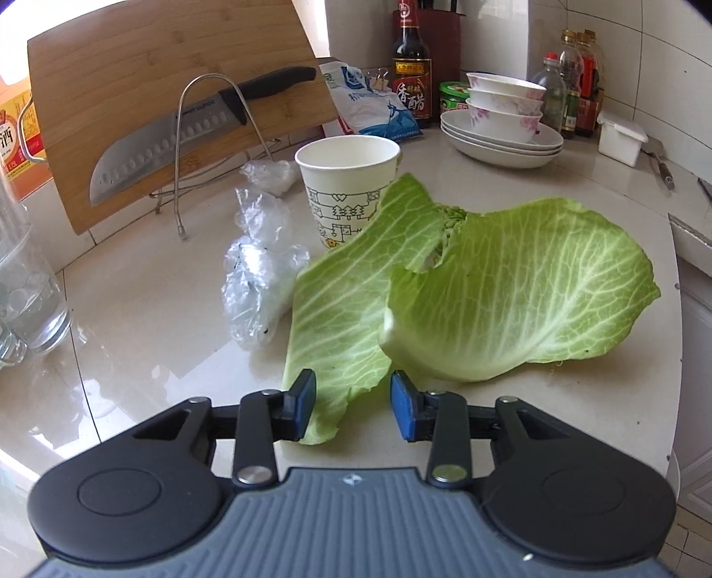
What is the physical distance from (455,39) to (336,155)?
47.7cm

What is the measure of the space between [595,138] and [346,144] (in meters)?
0.69

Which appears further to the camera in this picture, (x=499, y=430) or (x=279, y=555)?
(x=499, y=430)

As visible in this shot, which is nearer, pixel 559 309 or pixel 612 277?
pixel 612 277

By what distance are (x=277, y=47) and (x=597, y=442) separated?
0.47 metres

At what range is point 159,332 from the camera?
21.0cm

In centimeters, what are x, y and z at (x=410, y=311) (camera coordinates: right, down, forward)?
(2.7, 0.5, 15.2)

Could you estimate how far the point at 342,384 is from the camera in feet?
0.51

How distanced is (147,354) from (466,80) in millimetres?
699

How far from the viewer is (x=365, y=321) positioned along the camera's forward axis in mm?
175

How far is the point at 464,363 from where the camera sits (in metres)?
0.17

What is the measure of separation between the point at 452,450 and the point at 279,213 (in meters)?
0.19

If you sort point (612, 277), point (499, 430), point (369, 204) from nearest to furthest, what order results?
point (499, 430)
point (612, 277)
point (369, 204)

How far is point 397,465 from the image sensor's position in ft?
0.46

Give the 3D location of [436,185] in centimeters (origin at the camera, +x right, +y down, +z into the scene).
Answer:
(9.2, -12.5, 34.1)

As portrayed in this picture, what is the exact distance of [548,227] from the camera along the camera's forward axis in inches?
6.14

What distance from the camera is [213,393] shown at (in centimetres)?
17.3

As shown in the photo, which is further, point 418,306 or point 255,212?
point 255,212

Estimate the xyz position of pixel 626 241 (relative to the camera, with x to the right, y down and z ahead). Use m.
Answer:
(0.135, -0.028, 0.119)

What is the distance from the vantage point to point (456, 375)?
0.526ft

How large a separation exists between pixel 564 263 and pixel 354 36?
0.54 meters

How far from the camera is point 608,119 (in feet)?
1.35

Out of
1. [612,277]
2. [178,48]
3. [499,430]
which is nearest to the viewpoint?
[499,430]
